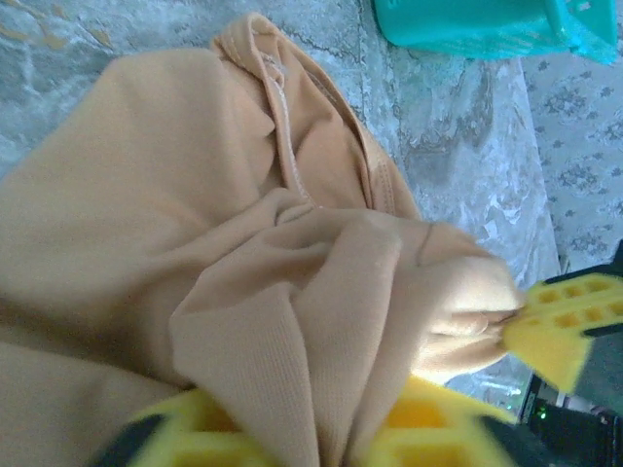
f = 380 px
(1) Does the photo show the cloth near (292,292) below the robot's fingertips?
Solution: no
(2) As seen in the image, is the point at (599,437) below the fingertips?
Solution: yes
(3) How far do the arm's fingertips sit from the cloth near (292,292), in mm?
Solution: 25 mm
